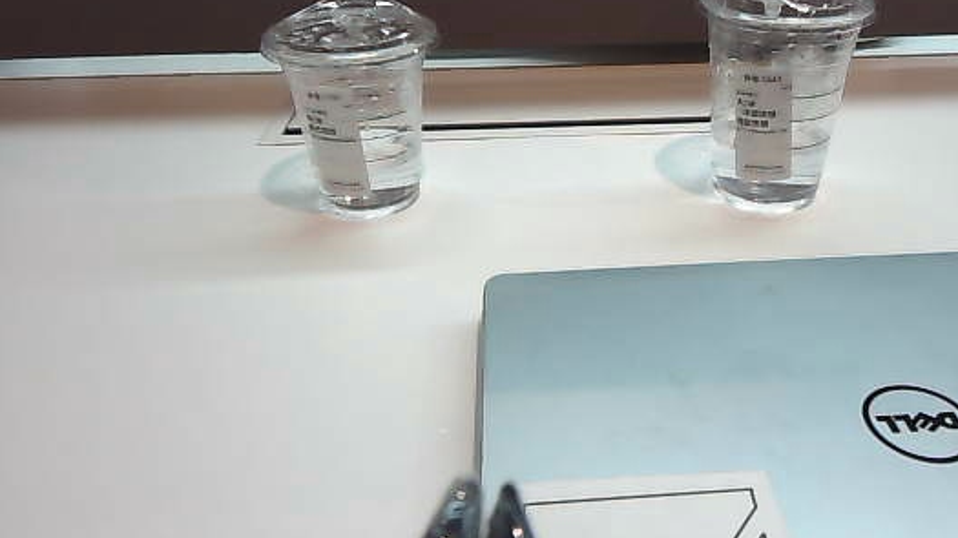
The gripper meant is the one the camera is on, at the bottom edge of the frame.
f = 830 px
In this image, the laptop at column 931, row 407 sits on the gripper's right.
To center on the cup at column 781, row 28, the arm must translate right.
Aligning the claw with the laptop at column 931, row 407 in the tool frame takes 147 mm right and 152 mm down.
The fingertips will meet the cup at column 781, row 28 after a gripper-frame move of 119 mm right, 63 mm down and 361 mm forward.
